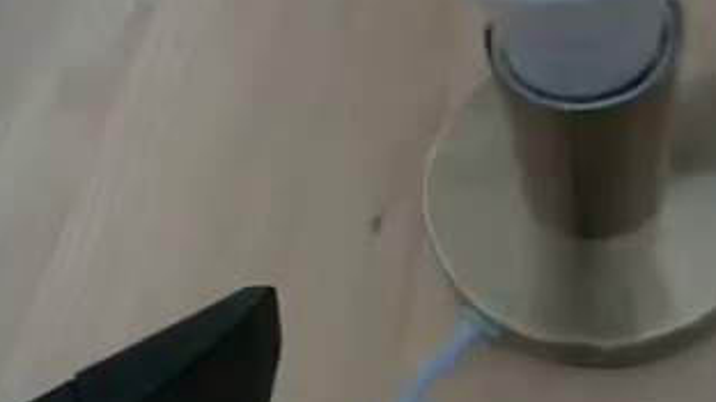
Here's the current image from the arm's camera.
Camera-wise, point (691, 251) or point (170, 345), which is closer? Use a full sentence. In the comparison between point (691, 251) and point (170, 345), the closer to the camera is point (170, 345).
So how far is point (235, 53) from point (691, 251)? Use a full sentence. Measured in 3D, the distance from point (235, 53) to point (691, 251) is 178 mm.
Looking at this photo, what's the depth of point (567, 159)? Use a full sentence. The distance between the lens and point (567, 159) is 161 mm.
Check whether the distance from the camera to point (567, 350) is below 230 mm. yes
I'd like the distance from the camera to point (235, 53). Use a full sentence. Point (235, 53) has a depth from the camera of 283 mm.
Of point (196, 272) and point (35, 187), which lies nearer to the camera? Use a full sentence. Weighing point (196, 272) against point (35, 187) for camera distance, the nearer is point (196, 272).
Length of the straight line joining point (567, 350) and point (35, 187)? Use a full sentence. From point (567, 350) to point (35, 187) it is 197 mm.
